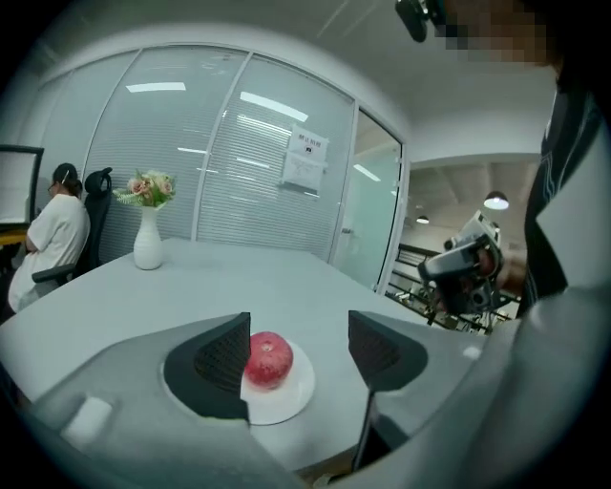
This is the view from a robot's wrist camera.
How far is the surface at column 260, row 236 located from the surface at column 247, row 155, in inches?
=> Approximately 22.9 in
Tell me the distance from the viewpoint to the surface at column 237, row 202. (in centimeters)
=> Approximately 90.7 cm
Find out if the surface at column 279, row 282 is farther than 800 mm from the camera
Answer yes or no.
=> No
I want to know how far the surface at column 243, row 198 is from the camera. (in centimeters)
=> Approximately 92.0 cm
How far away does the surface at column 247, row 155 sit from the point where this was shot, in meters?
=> Approximately 0.869 m
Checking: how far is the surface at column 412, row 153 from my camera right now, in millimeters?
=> Approximately 1610 mm
